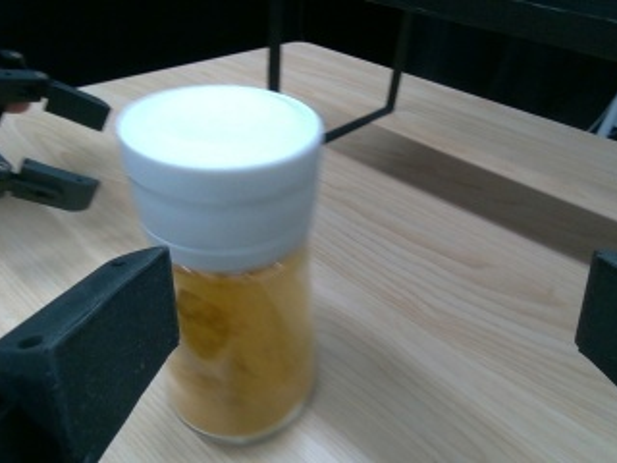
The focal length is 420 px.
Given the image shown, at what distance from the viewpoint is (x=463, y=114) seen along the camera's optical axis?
35.3cm

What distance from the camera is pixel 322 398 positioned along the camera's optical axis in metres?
0.142

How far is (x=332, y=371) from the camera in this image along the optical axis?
0.151 meters

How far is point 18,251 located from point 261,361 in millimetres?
136

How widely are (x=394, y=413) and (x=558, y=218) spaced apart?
0.167 m

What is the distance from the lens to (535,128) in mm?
342

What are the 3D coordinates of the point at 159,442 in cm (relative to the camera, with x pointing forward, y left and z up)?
(12.8, 4.4, -6.3)

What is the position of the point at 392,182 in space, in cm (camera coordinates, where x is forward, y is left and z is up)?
(25.6, -5.2, 3.0)

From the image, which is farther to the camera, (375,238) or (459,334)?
(375,238)

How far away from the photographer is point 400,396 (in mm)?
144

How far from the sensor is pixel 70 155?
10.05 inches

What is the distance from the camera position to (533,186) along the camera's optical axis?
263 mm

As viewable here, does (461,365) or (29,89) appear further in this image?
(29,89)

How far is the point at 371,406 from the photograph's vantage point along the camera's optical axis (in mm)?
141

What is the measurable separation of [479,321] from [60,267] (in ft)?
0.584

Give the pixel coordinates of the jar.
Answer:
(228, 269)

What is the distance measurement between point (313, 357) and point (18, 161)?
0.212m

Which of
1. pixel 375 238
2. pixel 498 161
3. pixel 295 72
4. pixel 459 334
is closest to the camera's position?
pixel 459 334
